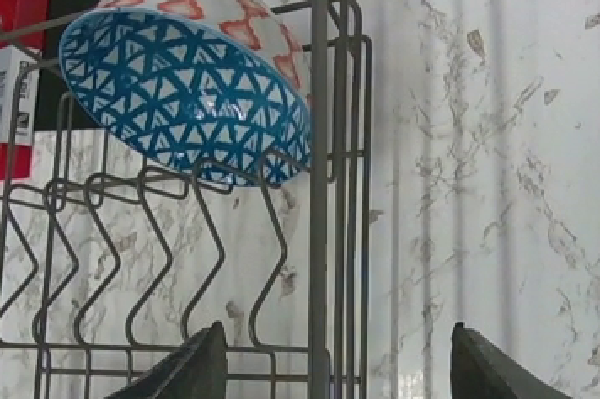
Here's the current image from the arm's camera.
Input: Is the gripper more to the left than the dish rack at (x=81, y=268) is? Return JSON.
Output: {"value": false}
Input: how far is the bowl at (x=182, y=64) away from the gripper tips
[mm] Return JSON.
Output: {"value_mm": 209}
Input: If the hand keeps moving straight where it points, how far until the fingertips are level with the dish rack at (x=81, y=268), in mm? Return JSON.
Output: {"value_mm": 182}
